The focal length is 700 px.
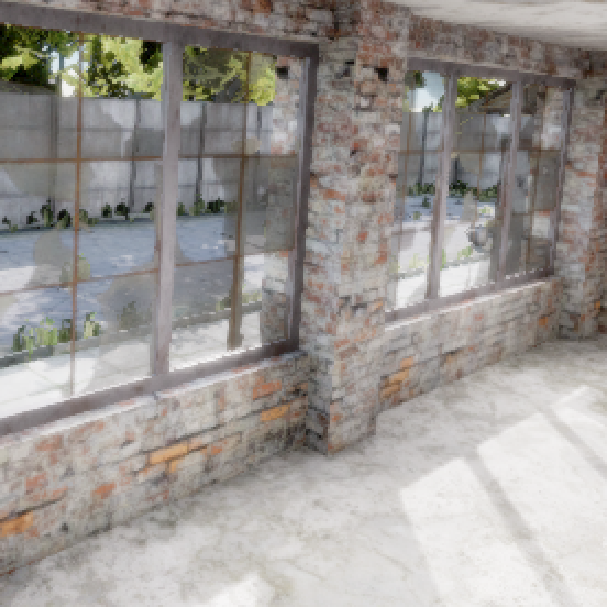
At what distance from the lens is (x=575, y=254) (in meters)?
8.64

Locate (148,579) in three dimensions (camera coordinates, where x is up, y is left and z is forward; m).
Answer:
(-1.41, 0.84, 3.83)

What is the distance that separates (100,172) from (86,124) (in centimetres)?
159

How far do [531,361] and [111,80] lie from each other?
2304cm

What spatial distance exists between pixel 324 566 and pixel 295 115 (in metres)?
2.88

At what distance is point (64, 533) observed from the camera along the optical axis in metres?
3.91

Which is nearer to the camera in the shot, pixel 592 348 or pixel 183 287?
pixel 592 348

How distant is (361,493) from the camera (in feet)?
16.3

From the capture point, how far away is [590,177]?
8.37 metres

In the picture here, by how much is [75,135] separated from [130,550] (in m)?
17.4

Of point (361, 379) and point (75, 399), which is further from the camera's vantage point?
point (361, 379)

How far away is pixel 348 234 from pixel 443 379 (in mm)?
2459

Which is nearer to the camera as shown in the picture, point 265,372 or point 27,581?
point 27,581

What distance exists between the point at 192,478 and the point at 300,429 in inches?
41.5

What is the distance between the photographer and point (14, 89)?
2179 centimetres

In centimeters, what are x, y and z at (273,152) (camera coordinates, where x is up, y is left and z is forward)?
(114, 24, 521)

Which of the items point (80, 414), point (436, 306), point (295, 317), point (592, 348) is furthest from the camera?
point (592, 348)

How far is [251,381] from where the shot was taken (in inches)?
192

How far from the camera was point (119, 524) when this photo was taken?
13.9ft

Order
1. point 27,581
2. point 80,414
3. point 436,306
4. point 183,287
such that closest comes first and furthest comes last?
point 27,581
point 80,414
point 436,306
point 183,287

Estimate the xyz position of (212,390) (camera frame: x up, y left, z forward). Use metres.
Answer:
(-0.53, 0.61, 4.58)

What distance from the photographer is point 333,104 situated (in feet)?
15.8

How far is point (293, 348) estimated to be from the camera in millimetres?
5337
